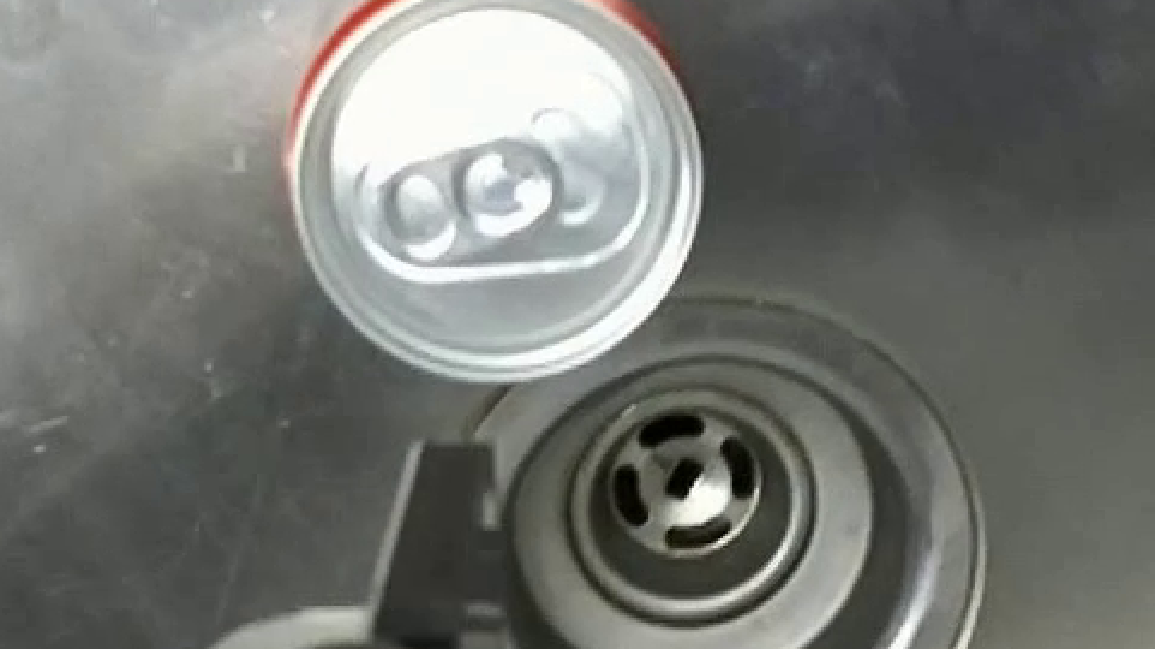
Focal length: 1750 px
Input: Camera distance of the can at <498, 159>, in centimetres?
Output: Maybe 23.0 cm.
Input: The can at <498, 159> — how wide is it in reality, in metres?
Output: Best guess: 0.057 m.
